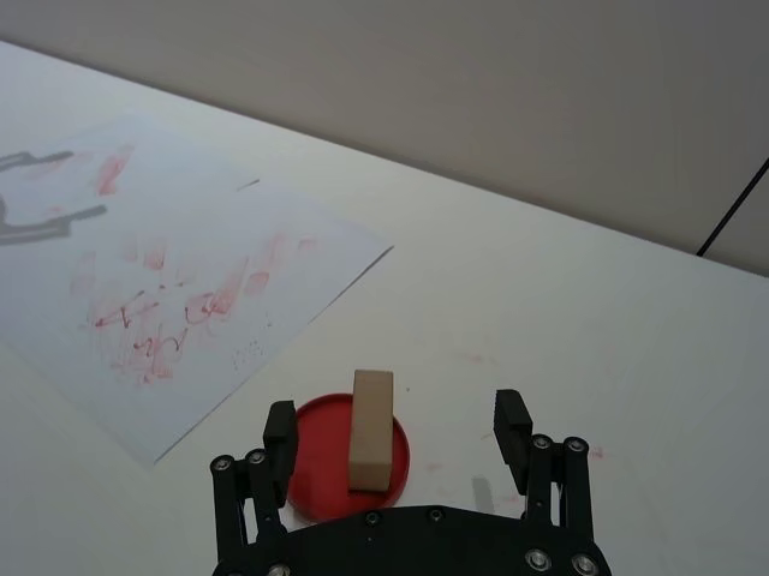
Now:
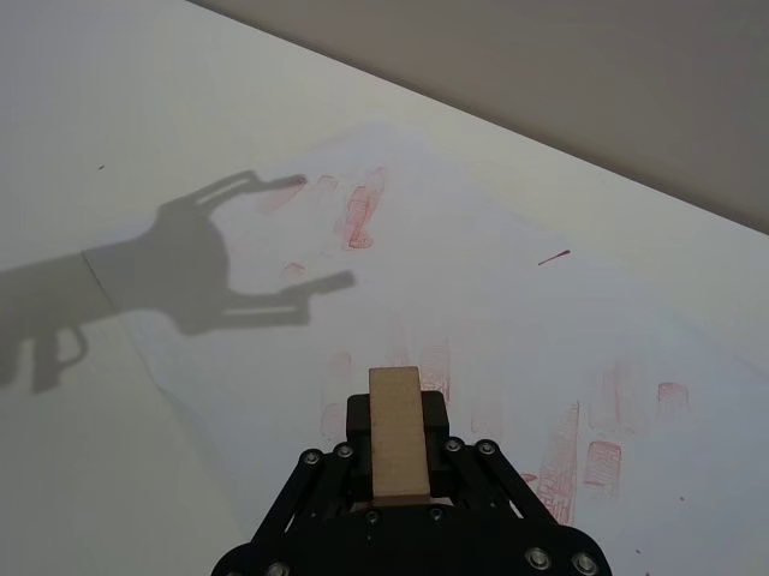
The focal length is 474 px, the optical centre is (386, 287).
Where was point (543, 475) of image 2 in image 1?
[218, 292]
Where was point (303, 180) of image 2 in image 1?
[69, 154]
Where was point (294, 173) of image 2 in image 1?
[63, 150]
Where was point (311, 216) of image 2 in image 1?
[72, 177]
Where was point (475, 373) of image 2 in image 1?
[182, 250]
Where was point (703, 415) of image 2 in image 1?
[322, 253]
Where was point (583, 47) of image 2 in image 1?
[259, 56]
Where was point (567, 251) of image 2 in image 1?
[257, 180]
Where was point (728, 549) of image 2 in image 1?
[320, 308]
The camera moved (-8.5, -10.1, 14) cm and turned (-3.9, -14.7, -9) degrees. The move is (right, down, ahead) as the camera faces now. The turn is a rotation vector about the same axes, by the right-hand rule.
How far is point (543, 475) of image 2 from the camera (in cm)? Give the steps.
Match in image 1: (218, 292)
Lens distortion: small
Corrected for the turn = (218, 292) rotated by (3.9, 14.7, 9) degrees = (349, 244)
Parallax in y = 244 - 475 = -231 px
Pixels from centre = 244 - 287 = -43 px
Depth = (focal length * move down - pixels from centre * move ahead) / parallax = (474 * (-10.1) - (-43) * 14) / (-231) = (-4787.4 - (-602)) / (-231) = -4185.4 / (-231) = 18.1 cm
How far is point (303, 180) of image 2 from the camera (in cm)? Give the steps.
Match in image 1: (69, 154)
Lens distortion: small
Corrected for the turn = (69, 154) rotated by (3.9, 14.7, 9) degrees = (240, 102)
Parallax in y = 102 - 180 = -78 px
Pixels from centre = 102 - 287 = -185 px
Depth = (focal length * move down - pixels from centre * move ahead) / parallax = (474 * (-10.1) - (-185) * 14) / (-78) = (-4787.4 - (-2590)) / (-78) = -2197.4 / (-78) = 28.2 cm
